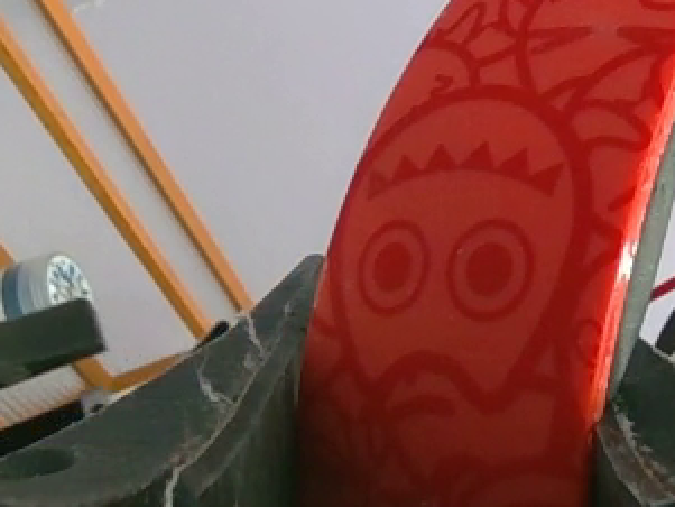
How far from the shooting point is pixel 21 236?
0.979 metres

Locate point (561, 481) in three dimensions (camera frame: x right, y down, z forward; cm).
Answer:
(2.1, 2.1, 8.9)

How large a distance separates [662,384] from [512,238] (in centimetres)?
2.0

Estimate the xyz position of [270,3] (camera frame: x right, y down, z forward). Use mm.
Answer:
(-62, -239, 928)

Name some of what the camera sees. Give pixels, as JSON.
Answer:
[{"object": "patterned red band", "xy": [494, 252]}]

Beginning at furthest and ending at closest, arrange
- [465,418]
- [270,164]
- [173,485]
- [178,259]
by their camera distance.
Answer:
1. [270,164]
2. [178,259]
3. [465,418]
4. [173,485]

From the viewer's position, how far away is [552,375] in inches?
3.53

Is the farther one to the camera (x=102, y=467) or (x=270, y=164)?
(x=270, y=164)

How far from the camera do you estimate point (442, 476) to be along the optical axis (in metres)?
0.095

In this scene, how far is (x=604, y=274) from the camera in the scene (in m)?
0.089

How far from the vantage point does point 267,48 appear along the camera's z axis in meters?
0.928

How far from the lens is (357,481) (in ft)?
0.334

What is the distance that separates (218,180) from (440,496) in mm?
855

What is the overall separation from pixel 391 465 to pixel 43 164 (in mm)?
928

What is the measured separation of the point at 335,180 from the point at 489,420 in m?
0.825

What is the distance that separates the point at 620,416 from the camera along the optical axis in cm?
8.5

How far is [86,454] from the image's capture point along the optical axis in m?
0.081
